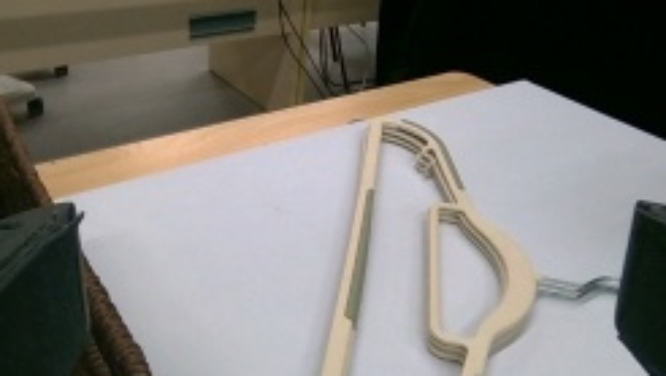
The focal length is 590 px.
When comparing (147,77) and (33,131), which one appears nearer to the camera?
(33,131)

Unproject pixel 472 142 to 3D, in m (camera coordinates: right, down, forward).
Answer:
(0.140, -0.047, 0.608)

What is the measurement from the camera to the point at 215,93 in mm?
2104

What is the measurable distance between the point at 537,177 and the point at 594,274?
13.8 centimetres

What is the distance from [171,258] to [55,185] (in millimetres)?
168

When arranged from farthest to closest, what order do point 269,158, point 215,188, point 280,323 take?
1. point 269,158
2. point 215,188
3. point 280,323

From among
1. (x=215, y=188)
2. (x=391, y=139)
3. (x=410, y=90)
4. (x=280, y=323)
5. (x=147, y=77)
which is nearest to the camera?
(x=280, y=323)

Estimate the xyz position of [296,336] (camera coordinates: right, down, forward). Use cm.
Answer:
(-2.3, 9.0, 35.4)

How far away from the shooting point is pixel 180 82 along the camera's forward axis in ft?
7.12

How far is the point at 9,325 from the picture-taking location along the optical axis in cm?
6.8

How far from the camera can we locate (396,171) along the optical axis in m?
0.54

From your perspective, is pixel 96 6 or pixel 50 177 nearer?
pixel 50 177

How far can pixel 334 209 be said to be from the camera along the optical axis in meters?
0.48

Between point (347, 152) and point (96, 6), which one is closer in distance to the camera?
point (347, 152)

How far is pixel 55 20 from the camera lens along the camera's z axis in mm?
1363

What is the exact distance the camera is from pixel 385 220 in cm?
47.3

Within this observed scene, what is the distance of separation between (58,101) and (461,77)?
5.242ft

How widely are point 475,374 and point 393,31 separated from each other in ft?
4.65

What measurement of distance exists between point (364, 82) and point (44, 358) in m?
2.04

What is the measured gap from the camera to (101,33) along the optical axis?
4.724 ft

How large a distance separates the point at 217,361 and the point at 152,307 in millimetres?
62

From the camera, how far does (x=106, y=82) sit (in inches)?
83.00

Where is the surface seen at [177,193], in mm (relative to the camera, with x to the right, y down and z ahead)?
(-128, 4, 473)
